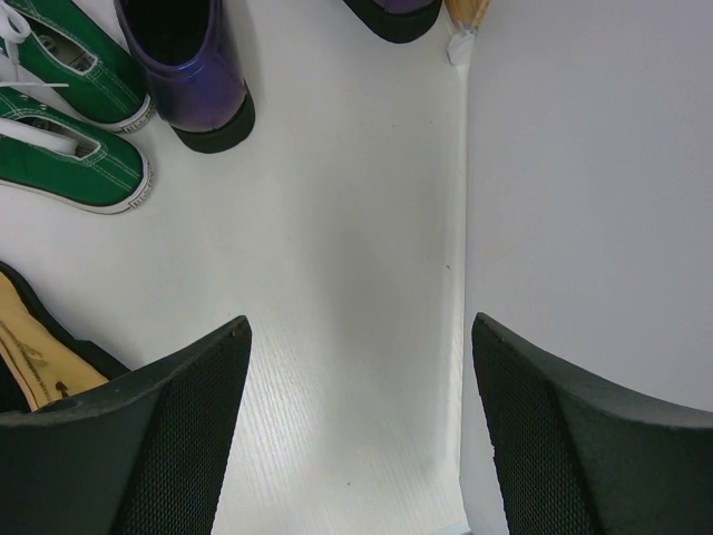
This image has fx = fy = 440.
the purple shoe near [179, 39] forward distance from tips along the tool axis (cm) ... 25
forward distance from the jaw tips along the tool axis to the sneaker near [56, 156] (cm) ... 19
side shift to align with the sneaker near [56, 156] (cm) ... left 23
the purple shoe near [179, 39] lateral side vs the fingertips ... left
